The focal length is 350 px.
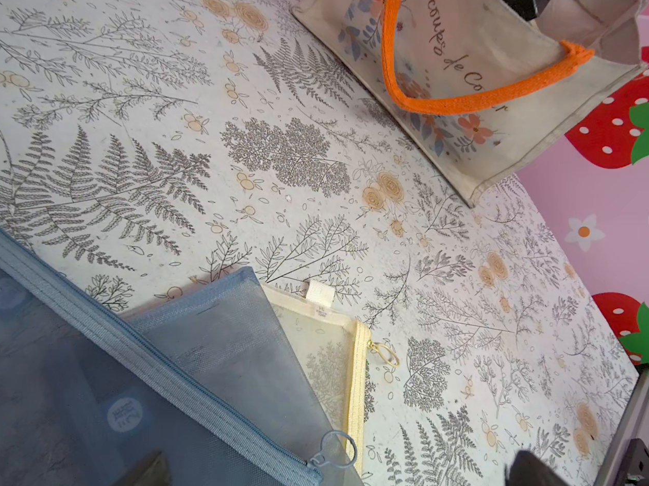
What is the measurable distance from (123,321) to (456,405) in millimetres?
261

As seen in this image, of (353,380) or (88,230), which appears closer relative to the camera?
(88,230)

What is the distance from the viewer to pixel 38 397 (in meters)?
0.166

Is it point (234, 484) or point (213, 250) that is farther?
point (213, 250)

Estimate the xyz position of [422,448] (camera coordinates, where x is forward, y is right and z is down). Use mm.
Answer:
(251, 75, 148)

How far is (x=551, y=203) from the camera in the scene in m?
0.612

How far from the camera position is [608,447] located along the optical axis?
371mm

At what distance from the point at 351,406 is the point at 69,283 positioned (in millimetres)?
183

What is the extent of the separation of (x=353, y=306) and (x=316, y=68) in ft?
0.944

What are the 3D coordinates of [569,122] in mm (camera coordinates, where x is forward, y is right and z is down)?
(343, 249, -114)

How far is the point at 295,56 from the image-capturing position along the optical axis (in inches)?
16.56

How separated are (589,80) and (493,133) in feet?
0.313

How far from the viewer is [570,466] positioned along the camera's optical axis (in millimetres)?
323

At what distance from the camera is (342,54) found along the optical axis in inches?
17.92

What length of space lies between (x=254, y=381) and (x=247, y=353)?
0.017 metres

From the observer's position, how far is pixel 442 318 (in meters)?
0.332

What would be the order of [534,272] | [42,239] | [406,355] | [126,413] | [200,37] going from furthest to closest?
1. [534,272]
2. [200,37]
3. [406,355]
4. [42,239]
5. [126,413]

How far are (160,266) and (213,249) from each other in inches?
1.44

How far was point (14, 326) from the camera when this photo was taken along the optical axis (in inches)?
6.93

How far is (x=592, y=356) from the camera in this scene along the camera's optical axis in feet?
1.478

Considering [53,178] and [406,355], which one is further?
[406,355]

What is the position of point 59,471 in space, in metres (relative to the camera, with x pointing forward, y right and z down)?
(0.156, -0.118, 0.096)

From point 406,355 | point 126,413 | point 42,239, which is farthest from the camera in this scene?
point 406,355
